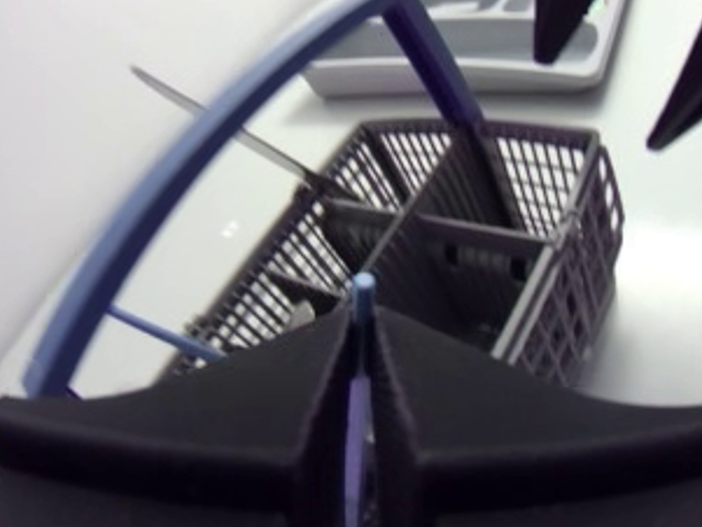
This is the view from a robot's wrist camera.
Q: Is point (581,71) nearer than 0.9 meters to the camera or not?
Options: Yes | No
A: Yes
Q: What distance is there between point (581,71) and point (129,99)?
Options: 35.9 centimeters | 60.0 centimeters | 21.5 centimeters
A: 60.0 centimeters
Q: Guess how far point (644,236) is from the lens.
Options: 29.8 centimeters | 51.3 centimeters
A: 29.8 centimeters
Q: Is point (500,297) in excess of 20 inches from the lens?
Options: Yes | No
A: No
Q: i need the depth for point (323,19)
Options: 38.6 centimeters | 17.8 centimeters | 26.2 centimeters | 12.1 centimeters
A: 17.8 centimeters
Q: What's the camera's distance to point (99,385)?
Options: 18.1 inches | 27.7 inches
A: 18.1 inches
